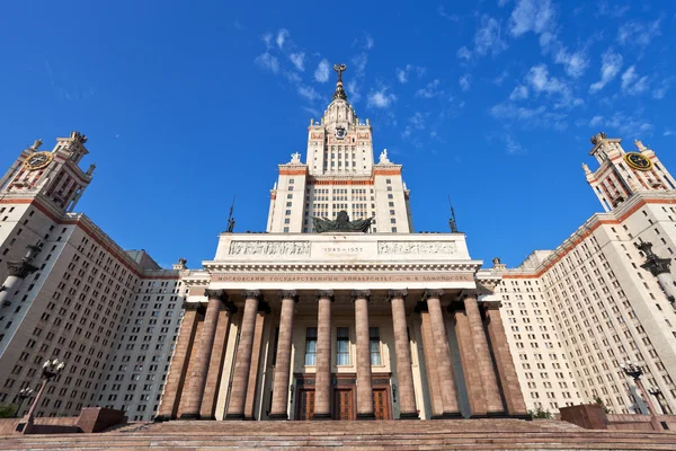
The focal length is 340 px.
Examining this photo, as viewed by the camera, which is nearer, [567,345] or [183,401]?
[183,401]

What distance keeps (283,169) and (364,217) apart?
22.0 meters

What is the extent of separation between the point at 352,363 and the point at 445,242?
45.7 ft

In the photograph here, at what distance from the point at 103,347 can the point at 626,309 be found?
89044mm

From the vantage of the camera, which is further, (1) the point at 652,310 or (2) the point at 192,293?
(1) the point at 652,310

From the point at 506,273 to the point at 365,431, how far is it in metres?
69.1

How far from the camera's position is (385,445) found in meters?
14.0

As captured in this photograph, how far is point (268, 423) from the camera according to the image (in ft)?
70.6

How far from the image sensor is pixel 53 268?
50.9 meters

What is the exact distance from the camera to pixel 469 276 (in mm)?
29078

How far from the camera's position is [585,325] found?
6200 centimetres

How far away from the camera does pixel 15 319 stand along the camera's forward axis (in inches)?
1777

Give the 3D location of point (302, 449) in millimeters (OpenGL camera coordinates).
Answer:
(-1430, -9011, -13766)

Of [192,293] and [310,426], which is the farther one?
[192,293]

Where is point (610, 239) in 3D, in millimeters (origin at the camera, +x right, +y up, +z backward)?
(45296, -2345, -56875)

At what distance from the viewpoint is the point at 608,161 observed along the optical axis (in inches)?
2640

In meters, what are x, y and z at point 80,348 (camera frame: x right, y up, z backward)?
(-42.76, -20.49, -56.75)

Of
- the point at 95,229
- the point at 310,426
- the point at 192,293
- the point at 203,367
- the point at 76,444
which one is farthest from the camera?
the point at 95,229

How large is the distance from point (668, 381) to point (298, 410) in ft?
169

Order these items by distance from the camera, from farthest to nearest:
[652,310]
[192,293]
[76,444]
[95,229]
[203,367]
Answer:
1. [95,229]
2. [652,310]
3. [192,293]
4. [203,367]
5. [76,444]

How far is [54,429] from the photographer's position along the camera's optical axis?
17609 millimetres

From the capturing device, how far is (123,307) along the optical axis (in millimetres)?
68062

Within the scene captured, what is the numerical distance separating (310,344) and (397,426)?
46.3 ft
